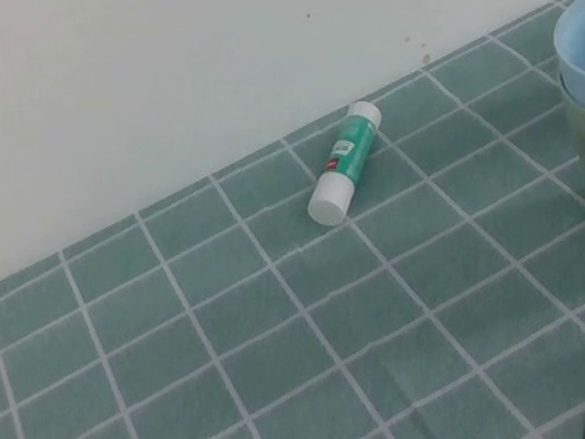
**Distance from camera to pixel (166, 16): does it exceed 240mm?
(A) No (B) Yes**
(B) Yes

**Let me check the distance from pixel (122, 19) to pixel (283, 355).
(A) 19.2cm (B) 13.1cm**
(A) 19.2cm

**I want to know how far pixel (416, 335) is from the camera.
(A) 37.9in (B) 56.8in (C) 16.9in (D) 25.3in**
(C) 16.9in

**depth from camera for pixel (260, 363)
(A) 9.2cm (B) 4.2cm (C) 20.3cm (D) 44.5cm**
(D) 44.5cm

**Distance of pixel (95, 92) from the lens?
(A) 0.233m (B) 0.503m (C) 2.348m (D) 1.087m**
(B) 0.503m

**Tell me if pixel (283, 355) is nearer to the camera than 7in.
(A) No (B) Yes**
(A) No

